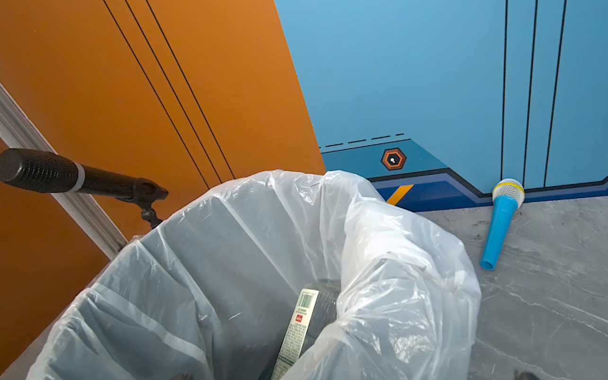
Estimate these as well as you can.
Point (183, 199) appears at a camera distance of 30.9 inches.
Point (501, 150) sits 20.0 inches from the camera.
In this image, the depth of point (271, 128) is roughly 24.3 inches.
